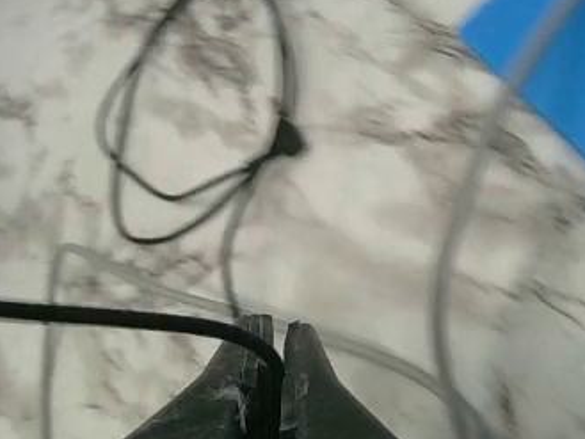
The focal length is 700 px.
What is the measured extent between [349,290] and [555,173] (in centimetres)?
7.3

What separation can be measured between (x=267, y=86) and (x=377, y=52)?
5.4cm

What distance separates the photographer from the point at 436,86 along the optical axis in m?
0.229

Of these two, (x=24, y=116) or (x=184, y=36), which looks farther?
(x=24, y=116)

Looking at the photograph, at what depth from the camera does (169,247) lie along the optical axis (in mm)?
295

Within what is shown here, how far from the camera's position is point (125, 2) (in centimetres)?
39.7

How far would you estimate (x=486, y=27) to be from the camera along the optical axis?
0.218 meters

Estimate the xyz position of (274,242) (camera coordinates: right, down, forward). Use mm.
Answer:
(-6, 9, 254)

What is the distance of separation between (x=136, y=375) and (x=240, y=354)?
175mm

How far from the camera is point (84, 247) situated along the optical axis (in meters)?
0.341

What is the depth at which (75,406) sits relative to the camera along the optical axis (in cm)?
30.2

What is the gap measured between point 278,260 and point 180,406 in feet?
0.505

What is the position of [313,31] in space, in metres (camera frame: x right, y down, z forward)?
(0.009, -0.075, 0.280)

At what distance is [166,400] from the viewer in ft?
0.867

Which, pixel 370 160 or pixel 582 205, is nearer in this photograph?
pixel 582 205

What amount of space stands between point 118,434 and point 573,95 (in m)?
0.208

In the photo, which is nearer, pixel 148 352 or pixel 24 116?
pixel 148 352

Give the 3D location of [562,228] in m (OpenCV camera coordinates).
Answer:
(0.072, 0.002, 0.183)

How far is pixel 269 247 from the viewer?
255 millimetres

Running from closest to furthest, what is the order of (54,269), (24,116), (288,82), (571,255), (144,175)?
(571,255) → (288,82) → (144,175) → (54,269) → (24,116)

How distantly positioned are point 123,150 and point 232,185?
0.295 feet

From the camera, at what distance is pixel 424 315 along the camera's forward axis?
0.665ft

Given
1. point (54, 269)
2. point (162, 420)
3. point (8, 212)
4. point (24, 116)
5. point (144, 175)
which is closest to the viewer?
point (162, 420)
